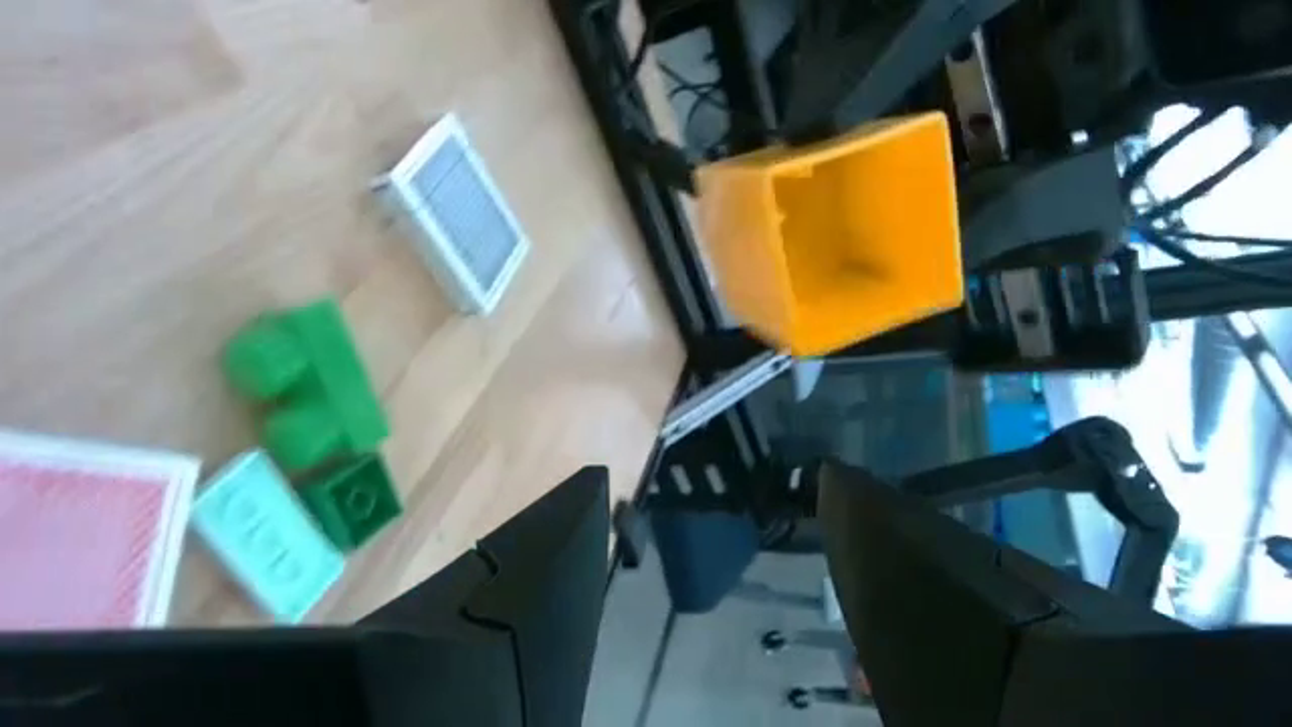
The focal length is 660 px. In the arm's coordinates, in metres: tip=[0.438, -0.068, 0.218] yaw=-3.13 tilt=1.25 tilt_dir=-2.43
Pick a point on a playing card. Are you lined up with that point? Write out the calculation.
Playing card: at (95, 497)
Where the gripper would land if lowered straight down: (57, 522)
Offset right in the picture ≈ 0.008 m
Offset up in the picture ≈ 0.008 m
Picture right, in the arm's axes = (cos(yaw), sin(yaw)) = (cos(-3.13), sin(-3.13)) = (-1.000, -0.012)
Picture up, in the arm's axes = (-sin(yaw), cos(yaw)) = (0.012, -1.000)
Move = offset right × picture right + offset up × picture up = 0.008 × (-1.000, -0.012) + 0.008 × (0.012, -1.000) = (-0.008, -0.008) m
New position = tip + move = (0.438, -0.068) + (-0.008, -0.008) = (0.430, -0.076) m
Distance to move = √((-0.008)² + (-0.008)²) = 0.011 m
Lined up (within 0.02 m)? 0.011 < 0.02, so yes
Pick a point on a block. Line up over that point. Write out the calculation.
Block: at (253, 524)
Where the gripper would land if lowered straight down: (57, 522)
Offset right in the picture ≈ 0.061 m
Offset up in the picture ≈ 0.004 m
Picture right, in the arm's axes = (cos(yaw), sin(yaw)) = (cos(-3.13), sin(-3.13)) = (-1.000, -0.012)
Picture up, in the arm's axes = (-sin(yaw), cos(yaw)) = (0.012, -1.000)
Move = offset right × picture right + offset up × picture up = 0.061 × (-1.000, -0.012) + 0.004 × (0.012, -1.000) = (-0.061, -0.005) m
New position = tip + move = (0.438, -0.068) + (-0.061, -0.005) = (0.377, -0.073) m
Distance to move = √((-0.061)² + (-0.005)²) = 0.061 m
Lined up already (within 0.02 m)? 0.061 ≥ 0.02, so no
